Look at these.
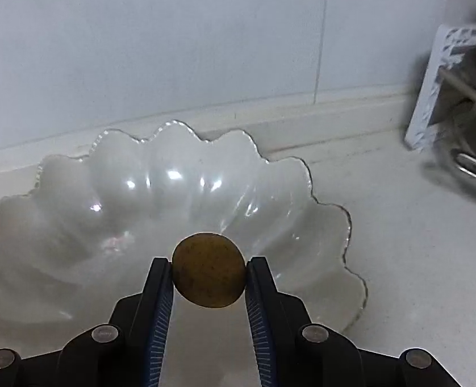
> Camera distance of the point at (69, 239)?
281 mm
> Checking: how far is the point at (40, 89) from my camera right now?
277 mm
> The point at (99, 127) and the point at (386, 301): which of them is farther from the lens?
The point at (99, 127)
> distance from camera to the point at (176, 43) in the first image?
289 mm
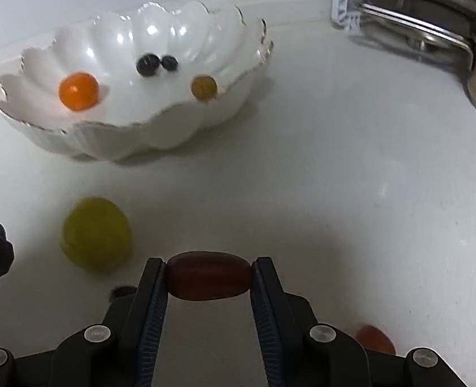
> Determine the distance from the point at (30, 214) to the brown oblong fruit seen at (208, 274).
211 mm
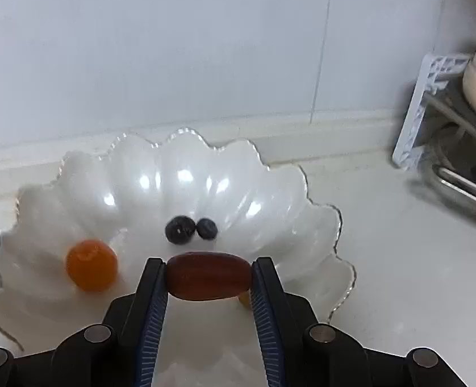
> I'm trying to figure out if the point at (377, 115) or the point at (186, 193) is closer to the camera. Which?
The point at (186, 193)
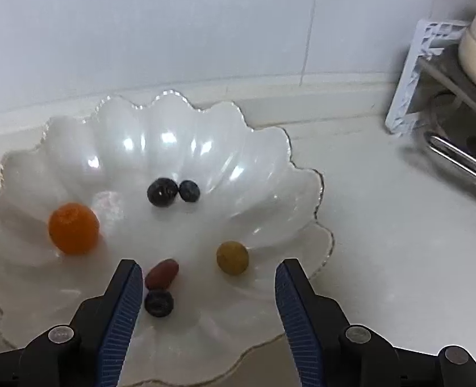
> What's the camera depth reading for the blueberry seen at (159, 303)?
242 mm
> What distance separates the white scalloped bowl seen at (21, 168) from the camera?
272 mm
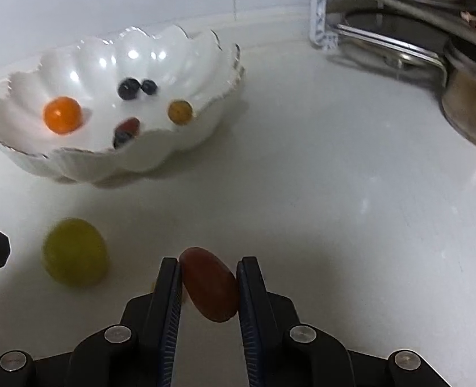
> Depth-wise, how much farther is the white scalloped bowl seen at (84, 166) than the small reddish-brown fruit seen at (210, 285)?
139 mm
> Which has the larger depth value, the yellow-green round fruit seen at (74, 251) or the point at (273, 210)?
The point at (273, 210)
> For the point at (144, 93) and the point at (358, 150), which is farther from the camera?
The point at (144, 93)
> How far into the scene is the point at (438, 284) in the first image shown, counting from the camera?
273 mm
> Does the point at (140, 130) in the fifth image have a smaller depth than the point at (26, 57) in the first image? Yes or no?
No
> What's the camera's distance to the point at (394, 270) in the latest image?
232 mm
